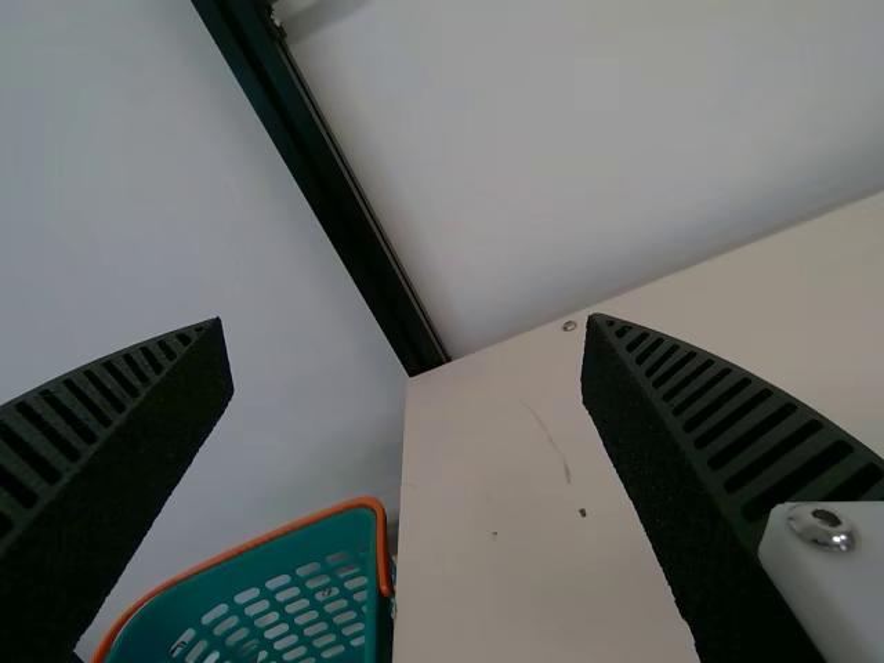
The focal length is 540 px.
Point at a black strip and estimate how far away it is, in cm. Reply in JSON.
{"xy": [241, 26], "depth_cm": 41.3}
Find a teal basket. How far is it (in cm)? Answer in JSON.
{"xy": [299, 597], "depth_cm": 53.8}
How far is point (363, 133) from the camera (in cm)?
48.4
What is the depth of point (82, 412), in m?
0.090
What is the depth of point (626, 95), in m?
0.476
